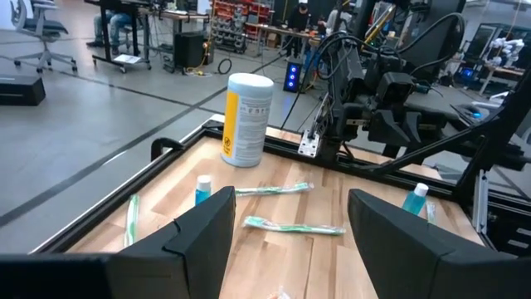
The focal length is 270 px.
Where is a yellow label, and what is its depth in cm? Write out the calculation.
Position in the image: (231, 109)
Opposite edges: (227, 156), (233, 92)
Span in pixels = √((233 - 227)² + (156 - 92)²) = 64 px
Actual span ≈ 16.3 cm
Distance from the camera = focal length × actual span / span in pixels = 270 × 16.3 / 64 = 68.8 cm
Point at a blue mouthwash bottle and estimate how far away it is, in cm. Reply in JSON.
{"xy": [203, 187], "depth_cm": 46.1}
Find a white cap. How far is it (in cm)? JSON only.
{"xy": [421, 189], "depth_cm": 56.7}
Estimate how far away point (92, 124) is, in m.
2.492
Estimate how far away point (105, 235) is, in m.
0.434
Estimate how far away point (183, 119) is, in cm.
290.8
